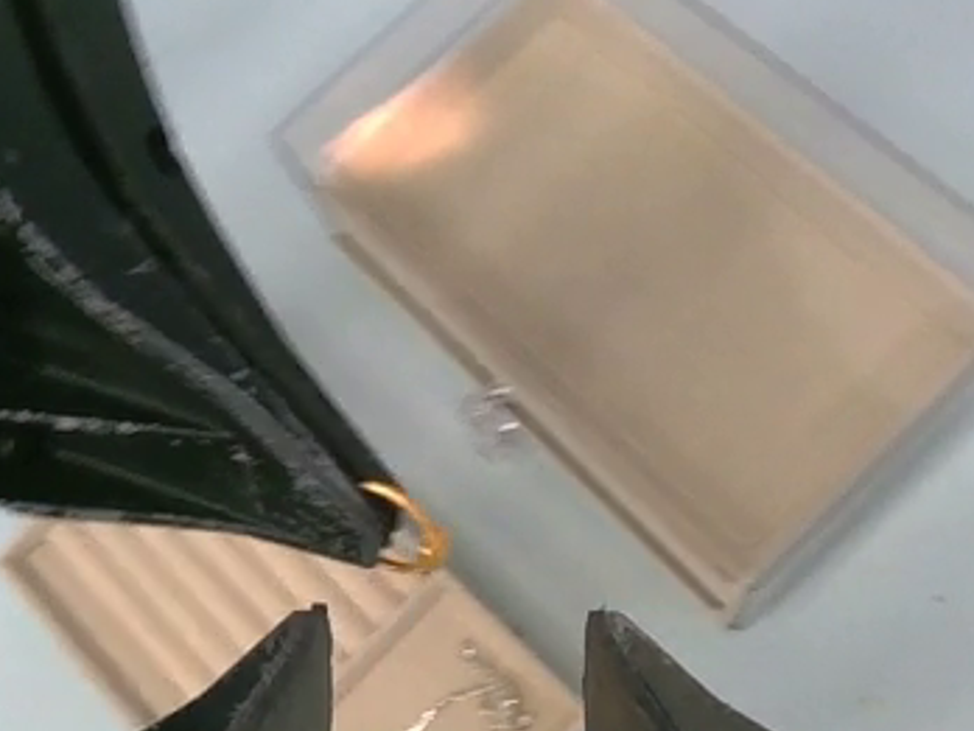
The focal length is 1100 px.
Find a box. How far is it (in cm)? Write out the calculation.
Position in the image: (687, 281)
Endpoints: (371, 49), (900, 453)
Apparent span = √((900 - 371)² + (453 - 49)²) = 666 px
Real span ≈ 24.2 cm
Depth = focal length · real span / apparent span = 1100 · 24.2 / 666 = 40.0 cm
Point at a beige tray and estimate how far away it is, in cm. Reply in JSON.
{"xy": [158, 609], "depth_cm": 45.9}
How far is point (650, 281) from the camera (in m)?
0.417
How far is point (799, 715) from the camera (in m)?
0.408
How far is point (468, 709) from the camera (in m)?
0.431
